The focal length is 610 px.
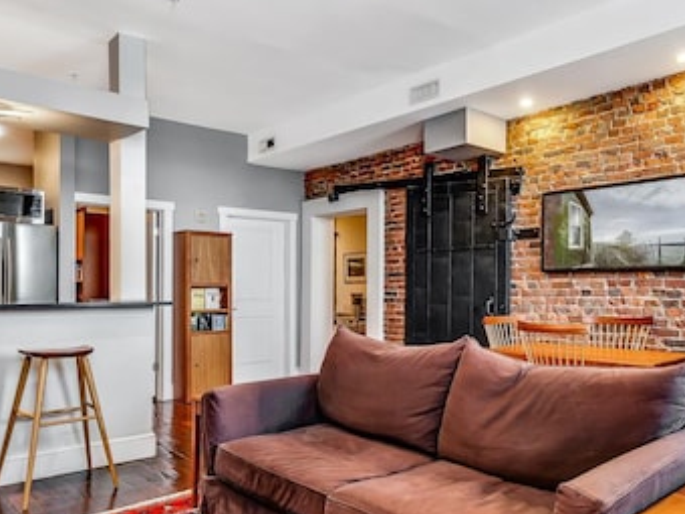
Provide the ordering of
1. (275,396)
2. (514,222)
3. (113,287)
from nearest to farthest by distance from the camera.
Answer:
(275,396) → (113,287) → (514,222)

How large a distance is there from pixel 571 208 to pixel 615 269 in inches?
23.9

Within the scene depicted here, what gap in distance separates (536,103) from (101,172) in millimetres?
4086

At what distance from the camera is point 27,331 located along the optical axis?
379cm

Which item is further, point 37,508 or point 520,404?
point 37,508

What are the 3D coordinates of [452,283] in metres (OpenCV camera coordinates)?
(1.04, 0.25, 5.68)

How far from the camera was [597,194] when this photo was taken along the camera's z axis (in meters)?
4.51

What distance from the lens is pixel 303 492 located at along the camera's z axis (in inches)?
85.5

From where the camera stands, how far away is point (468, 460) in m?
2.22

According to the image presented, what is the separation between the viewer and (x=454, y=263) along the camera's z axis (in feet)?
18.6

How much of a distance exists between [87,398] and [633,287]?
12.4ft

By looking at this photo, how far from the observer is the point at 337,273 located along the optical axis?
324 inches

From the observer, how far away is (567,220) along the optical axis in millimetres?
4723

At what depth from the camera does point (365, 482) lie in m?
2.09

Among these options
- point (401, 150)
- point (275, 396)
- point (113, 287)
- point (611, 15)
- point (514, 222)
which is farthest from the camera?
point (401, 150)

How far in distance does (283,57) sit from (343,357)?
2692 mm

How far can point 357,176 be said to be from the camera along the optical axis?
6.80m

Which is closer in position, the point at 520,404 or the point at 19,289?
the point at 520,404

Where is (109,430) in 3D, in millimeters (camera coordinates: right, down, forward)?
(-1469, 1116, 4051)

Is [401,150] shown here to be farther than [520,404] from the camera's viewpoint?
Yes

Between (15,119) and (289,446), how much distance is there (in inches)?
118

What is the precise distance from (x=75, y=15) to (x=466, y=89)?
265 cm

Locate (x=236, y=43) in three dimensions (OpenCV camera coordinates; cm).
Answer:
(-73, -151, 454)
